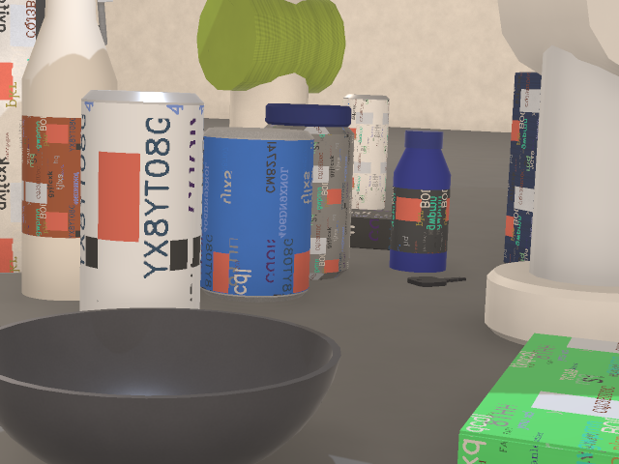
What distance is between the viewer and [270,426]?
345mm

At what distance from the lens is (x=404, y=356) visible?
56.2 cm

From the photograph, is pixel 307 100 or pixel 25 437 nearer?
pixel 25 437

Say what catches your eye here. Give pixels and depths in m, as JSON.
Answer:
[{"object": "key", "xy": [432, 280], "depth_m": 0.774}, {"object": "bowl", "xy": [160, 367], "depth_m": 0.443}, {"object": "can", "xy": [256, 214], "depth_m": 0.678}]

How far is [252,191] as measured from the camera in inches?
26.61

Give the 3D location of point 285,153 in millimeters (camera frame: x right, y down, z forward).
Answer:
(-15, -50, 678)

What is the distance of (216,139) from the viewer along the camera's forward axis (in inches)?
26.84

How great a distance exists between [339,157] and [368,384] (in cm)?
29.2

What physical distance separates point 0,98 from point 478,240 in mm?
482

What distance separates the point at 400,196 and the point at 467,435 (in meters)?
0.489

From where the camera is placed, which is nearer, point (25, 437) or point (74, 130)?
point (25, 437)

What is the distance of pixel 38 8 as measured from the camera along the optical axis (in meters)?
1.058

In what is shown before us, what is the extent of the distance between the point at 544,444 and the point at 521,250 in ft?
1.765

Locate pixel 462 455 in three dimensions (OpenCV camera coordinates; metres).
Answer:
(0.050, 0.073, 0.348)

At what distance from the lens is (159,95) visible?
445 millimetres

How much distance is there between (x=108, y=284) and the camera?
45.2 centimetres

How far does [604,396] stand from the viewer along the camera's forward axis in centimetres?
39.4

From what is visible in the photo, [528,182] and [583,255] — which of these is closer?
[583,255]
